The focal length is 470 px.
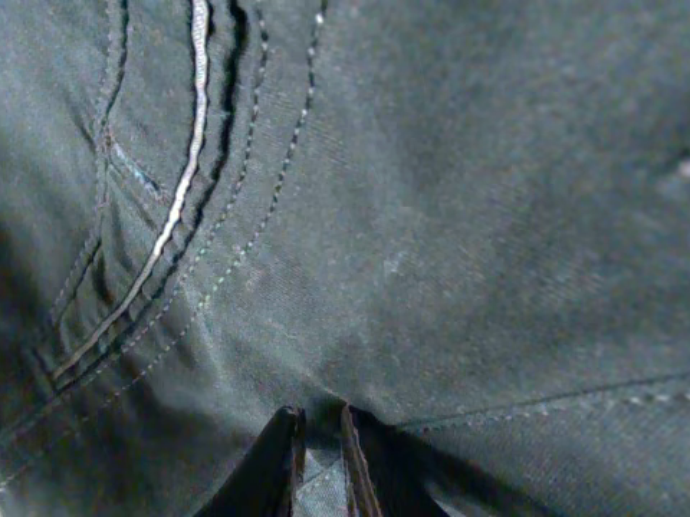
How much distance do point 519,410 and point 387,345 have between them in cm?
2.5

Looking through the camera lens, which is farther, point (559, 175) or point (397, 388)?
point (397, 388)

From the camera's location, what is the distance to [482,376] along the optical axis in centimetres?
7.9

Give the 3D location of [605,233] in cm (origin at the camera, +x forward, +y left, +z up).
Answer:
(6.6, -3.6, 0.4)

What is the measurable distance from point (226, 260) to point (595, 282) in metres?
0.077

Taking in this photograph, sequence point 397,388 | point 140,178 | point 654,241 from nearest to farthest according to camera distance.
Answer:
point 654,241 → point 397,388 → point 140,178

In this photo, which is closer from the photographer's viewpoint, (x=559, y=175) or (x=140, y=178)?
(x=559, y=175)

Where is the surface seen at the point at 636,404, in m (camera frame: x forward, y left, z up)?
(0.068, -0.041, -0.021)

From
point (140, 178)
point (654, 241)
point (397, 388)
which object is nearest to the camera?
point (654, 241)

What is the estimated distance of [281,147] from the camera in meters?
0.094

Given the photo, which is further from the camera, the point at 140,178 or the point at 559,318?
the point at 140,178

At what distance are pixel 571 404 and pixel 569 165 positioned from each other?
36 mm

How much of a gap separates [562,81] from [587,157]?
1.1cm

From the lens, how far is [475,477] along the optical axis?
0.083 m

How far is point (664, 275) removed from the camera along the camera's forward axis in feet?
0.210

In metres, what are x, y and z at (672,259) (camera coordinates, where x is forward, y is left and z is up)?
(0.063, -0.043, 0.000)

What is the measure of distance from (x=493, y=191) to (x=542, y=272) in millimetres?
14

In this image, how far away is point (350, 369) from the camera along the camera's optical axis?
0.095 m

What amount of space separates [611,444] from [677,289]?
2.5 centimetres

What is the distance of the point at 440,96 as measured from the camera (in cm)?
7.1

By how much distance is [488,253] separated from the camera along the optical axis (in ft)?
0.247

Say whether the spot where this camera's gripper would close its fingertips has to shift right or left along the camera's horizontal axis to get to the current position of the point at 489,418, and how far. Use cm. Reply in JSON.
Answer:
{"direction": "right", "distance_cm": 2.9}

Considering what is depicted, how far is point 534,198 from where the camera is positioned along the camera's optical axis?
69mm

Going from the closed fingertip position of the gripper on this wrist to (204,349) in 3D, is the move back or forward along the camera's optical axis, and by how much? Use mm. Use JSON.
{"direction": "forward", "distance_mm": 27}

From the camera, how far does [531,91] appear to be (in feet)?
0.211

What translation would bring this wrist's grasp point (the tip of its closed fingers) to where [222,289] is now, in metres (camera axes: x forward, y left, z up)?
(0.018, 0.025, 0.027)

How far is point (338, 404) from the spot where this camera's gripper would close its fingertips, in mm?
6
